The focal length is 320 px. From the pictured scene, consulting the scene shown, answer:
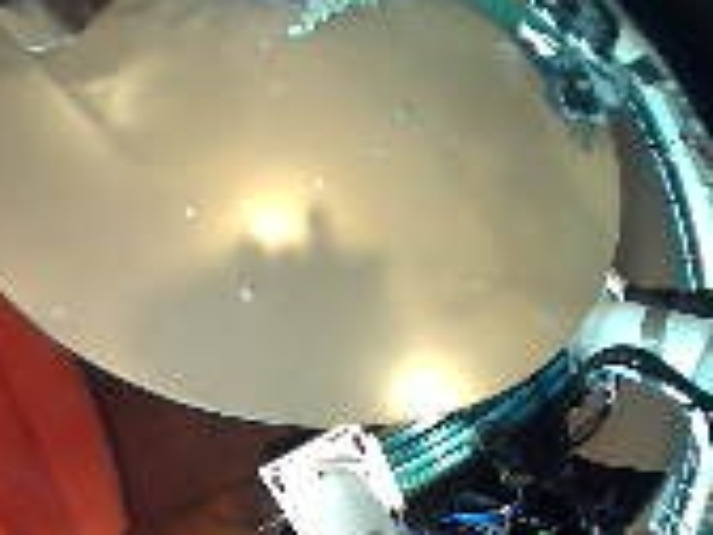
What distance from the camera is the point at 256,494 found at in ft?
2.92

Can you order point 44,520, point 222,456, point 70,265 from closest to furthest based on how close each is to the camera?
1. point 70,265
2. point 44,520
3. point 222,456

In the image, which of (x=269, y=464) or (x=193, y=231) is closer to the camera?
(x=193, y=231)

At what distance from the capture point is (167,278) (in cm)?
23.4

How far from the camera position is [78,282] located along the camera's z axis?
20.8 centimetres

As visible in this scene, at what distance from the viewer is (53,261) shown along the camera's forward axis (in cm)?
20.2

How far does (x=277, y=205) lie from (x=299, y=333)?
4.17 inches

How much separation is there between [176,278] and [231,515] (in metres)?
1.10

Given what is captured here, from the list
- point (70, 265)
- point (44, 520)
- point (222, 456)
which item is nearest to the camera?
point (70, 265)

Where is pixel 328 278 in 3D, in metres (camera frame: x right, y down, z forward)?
(-0.022, 0.009, 0.276)

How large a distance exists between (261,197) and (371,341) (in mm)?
150

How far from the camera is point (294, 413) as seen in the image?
0.846ft

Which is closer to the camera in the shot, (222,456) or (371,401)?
(371,401)

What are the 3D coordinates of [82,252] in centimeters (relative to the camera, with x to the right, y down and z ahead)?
(-22.3, -3.2, 21.3)

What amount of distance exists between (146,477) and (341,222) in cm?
112.0

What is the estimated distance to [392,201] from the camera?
11.77 inches

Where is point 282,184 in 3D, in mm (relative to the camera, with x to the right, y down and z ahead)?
(-56, -69, 271)

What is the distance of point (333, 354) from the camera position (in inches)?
10.71

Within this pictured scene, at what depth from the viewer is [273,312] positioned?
25.9cm

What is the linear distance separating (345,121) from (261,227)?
0.403 ft

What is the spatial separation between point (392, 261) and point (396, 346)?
7.2cm

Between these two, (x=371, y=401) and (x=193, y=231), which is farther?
(x=371, y=401)

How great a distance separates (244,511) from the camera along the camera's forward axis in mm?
868
